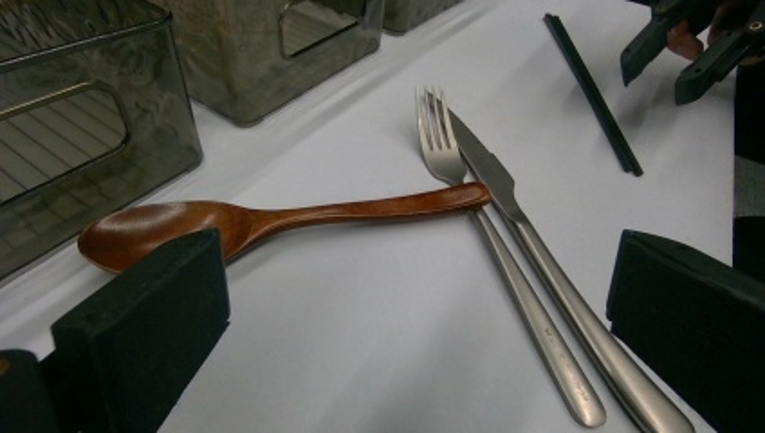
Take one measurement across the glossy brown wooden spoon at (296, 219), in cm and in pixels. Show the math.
Real size ≈ 18.3 cm
Edges: (78, 244), (490, 198)
Size in the image = √((490 − 78)² + (244 − 198)²) = 415 px
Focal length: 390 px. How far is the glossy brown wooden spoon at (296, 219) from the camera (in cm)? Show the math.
Depth = focal length × real size / size in the image = 390 × 18.3 / 415 = 17.2 cm
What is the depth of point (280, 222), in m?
0.179
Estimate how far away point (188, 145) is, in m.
0.199
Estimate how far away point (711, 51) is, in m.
0.228
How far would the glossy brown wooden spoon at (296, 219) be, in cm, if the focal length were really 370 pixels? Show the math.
Depth = focal length × real size / size in the image = 370 × 18.3 / 415 = 16.3 cm
